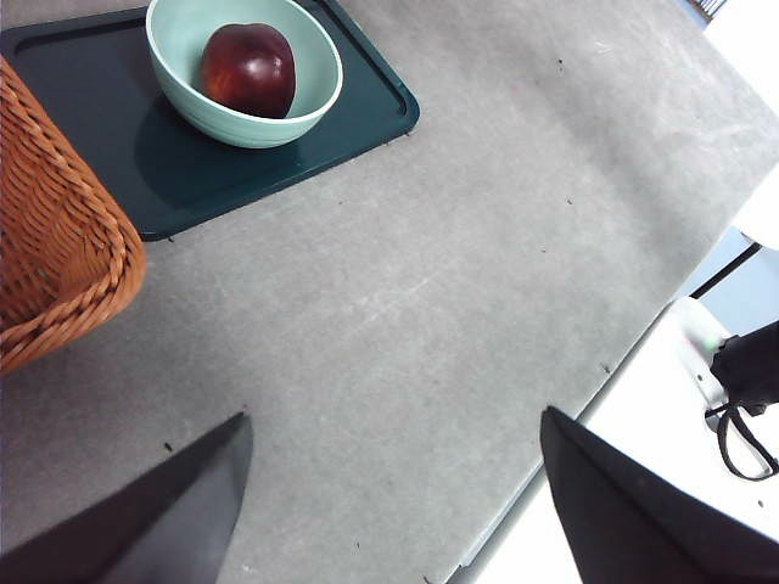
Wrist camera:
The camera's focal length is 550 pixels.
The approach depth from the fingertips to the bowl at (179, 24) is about 28.9 cm.
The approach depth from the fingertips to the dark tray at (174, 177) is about 24.9 cm.
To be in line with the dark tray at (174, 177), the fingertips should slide 14.3 cm left.
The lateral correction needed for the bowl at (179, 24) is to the left.
